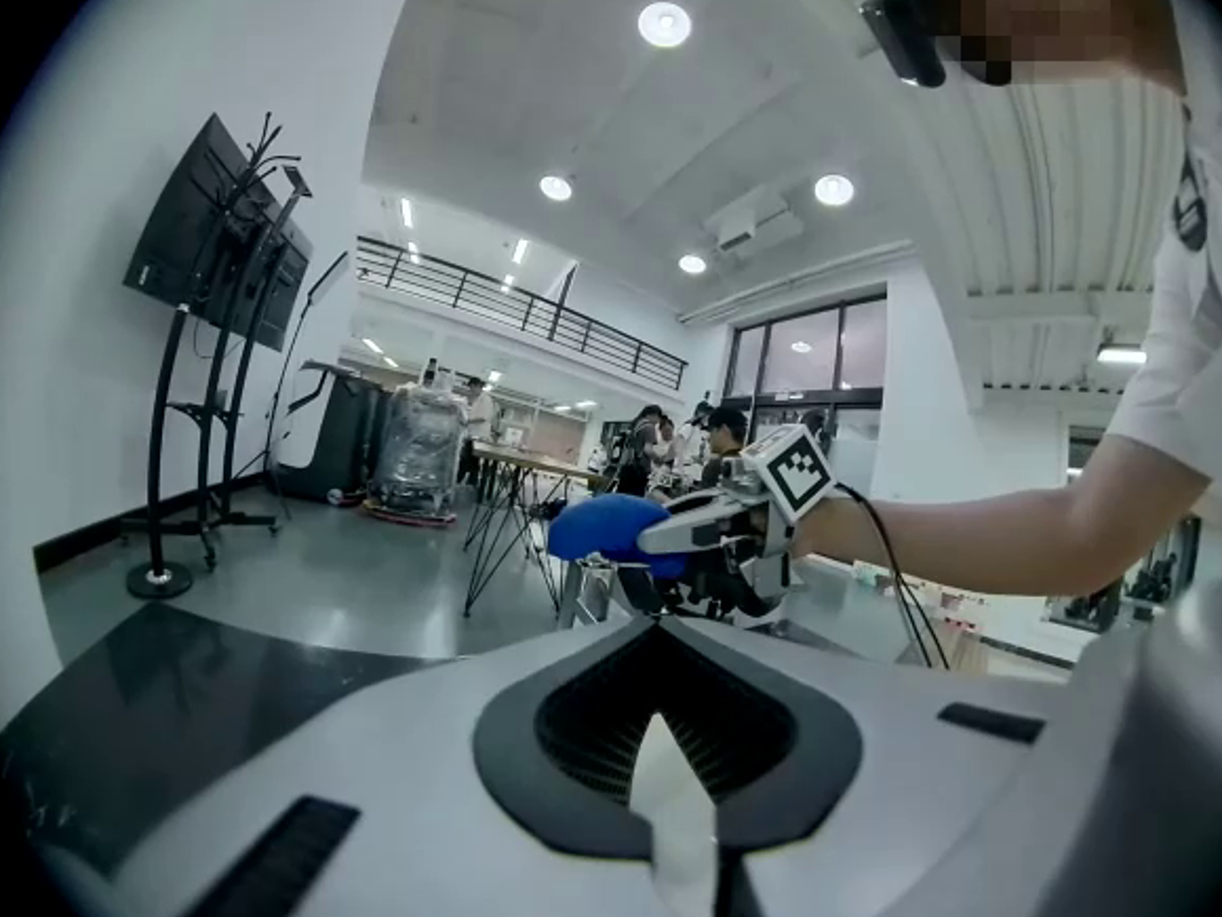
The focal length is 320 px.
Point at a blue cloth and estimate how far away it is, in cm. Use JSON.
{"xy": [605, 525], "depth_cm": 28.4}
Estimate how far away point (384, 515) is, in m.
1.967
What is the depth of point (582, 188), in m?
4.448
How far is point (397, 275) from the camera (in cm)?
422.7
